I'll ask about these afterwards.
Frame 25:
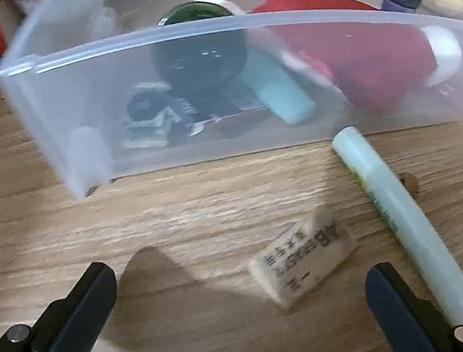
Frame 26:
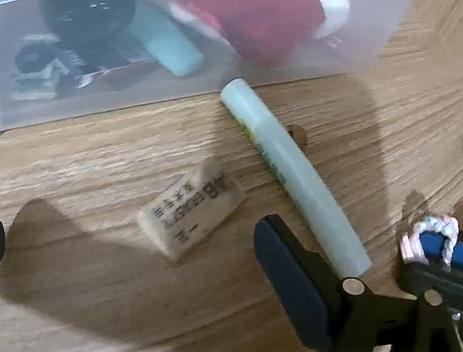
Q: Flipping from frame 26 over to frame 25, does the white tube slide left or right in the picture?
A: right
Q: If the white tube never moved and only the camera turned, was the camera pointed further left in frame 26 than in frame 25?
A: no
